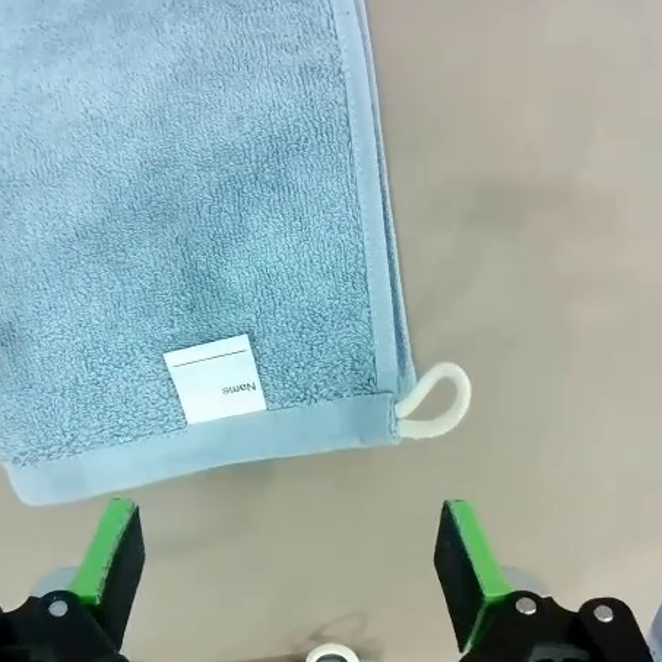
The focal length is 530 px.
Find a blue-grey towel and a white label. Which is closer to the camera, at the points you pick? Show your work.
Blue-grey towel: at (151, 179), depth: about 17.0 cm
White label: at (217, 379), depth: about 19.9 cm
Compare the depths: 17.0 < 19.9
Closer to the camera: blue-grey towel
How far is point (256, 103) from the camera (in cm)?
16.4
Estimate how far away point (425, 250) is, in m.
0.188
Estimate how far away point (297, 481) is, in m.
0.221
